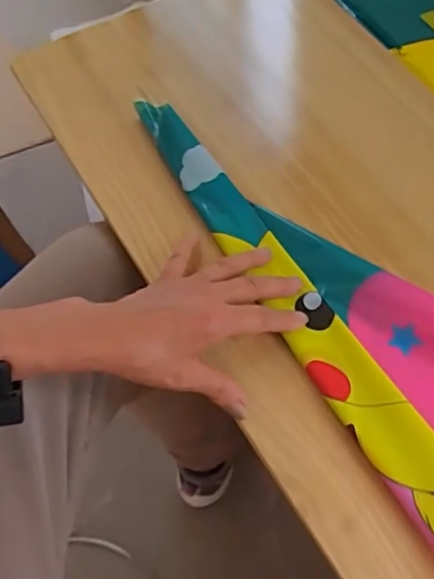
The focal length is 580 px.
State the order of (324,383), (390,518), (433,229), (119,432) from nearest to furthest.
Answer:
(390,518), (324,383), (433,229), (119,432)

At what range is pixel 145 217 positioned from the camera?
0.56 meters

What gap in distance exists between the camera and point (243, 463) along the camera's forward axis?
90.2 centimetres

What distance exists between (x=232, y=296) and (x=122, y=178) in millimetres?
195

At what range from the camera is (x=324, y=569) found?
853 mm

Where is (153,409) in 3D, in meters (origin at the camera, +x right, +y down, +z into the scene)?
(-0.072, 0.148, 0.741)

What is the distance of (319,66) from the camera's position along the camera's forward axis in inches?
25.34

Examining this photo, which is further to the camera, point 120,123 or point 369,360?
point 120,123

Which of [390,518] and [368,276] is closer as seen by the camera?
[390,518]

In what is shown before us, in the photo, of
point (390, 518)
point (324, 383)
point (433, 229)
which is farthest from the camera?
point (433, 229)

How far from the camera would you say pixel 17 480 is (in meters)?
0.44

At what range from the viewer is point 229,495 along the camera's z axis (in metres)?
0.90

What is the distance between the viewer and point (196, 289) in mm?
456

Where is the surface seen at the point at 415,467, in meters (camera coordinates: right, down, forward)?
(0.148, 0.130, 0.415)

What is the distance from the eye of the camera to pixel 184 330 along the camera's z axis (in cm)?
42.5

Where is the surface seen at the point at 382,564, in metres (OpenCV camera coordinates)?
(0.119, 0.194, 0.404)

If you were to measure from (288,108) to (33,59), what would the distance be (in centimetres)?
27.4

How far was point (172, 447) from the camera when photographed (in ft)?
2.65

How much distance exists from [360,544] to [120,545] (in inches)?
23.22

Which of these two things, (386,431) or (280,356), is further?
(280,356)

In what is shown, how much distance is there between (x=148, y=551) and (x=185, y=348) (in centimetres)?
59.6

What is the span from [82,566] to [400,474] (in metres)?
0.65

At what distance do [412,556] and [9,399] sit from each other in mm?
305
